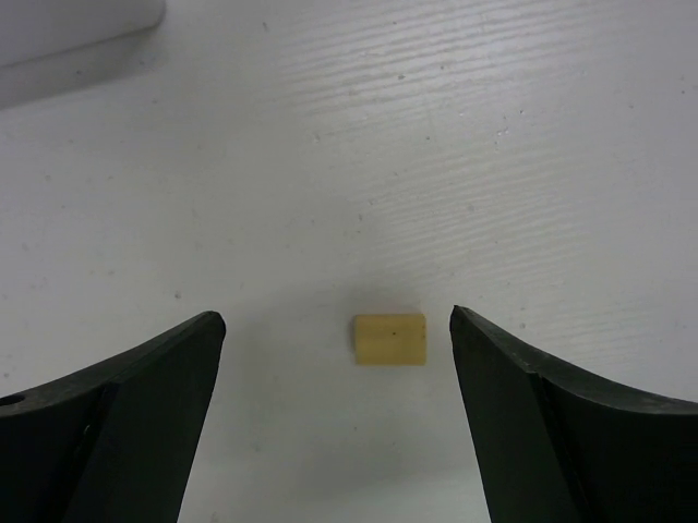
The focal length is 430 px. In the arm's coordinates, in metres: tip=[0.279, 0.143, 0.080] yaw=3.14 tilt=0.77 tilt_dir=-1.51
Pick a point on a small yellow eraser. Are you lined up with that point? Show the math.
Small yellow eraser: at (386, 338)
Where the gripper would land if lowered straight down: (349, 291)
Gap right in the image: about 0.017 m
Gap up in the image: about -0.020 m
Image right, in the arm's axes = (cos(yaw), sin(yaw)) = (cos(3.14), sin(3.14)) = (-1.000, 0.002)
Image up, in the arm's axes = (-sin(yaw), cos(yaw)) = (-0.002, -1.000)
Move = gap right * image right + gap up * image up = 0.017 * (-1.000, 0.002) + (-0.020) * (-0.002, -1.000) = (-0.017, 0.020) m
Goal = tip + move = (0.279, 0.143) + (-0.017, 0.020) = (0.262, 0.163) m
Length of the move = sqrt((-0.017)^2 + 0.020^2) = 0.026 m
Lined up (within 0.02 m)? 0.026 >= 0.02, so no
